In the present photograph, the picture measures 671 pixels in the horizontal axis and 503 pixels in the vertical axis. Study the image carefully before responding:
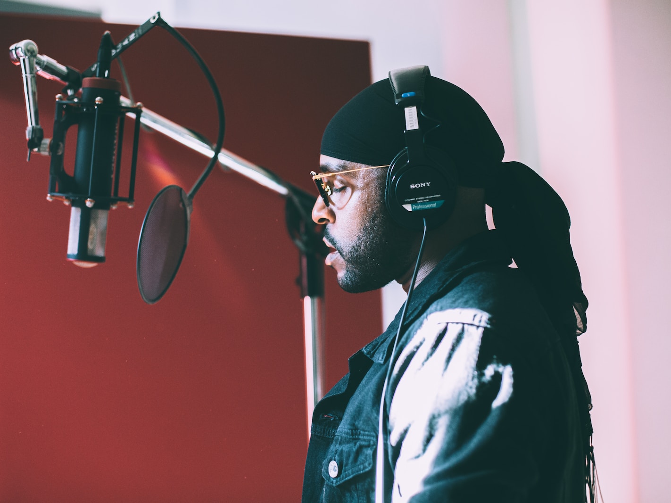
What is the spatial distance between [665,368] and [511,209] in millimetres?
1082

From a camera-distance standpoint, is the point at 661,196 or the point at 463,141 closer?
the point at 463,141

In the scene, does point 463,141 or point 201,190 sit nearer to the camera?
point 463,141

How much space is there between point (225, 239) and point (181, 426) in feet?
1.75

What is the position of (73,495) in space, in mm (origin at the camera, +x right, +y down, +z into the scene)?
(-677, 632, 1476)

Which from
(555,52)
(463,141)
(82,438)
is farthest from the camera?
(555,52)

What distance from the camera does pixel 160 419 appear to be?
155 centimetres

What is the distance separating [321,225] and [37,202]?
2.49 ft

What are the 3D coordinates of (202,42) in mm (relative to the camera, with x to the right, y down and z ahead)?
(-392, -614, 1682)

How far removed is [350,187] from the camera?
924 millimetres

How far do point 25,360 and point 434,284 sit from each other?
116 centimetres

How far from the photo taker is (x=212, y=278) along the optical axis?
64.5 inches

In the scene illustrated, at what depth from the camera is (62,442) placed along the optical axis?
1472 mm

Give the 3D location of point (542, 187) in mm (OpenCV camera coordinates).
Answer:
(324, -100, 909)

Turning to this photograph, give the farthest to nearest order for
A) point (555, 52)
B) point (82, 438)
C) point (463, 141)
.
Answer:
point (555, 52) > point (82, 438) > point (463, 141)

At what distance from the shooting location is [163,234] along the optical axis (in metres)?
0.94

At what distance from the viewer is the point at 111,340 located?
5.03 feet

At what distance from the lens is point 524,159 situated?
194 cm

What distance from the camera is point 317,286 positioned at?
137cm

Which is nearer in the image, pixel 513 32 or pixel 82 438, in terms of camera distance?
pixel 82 438

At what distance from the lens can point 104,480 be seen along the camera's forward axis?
1.50m

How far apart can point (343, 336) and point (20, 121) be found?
1073 mm

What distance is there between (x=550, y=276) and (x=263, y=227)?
1005 mm
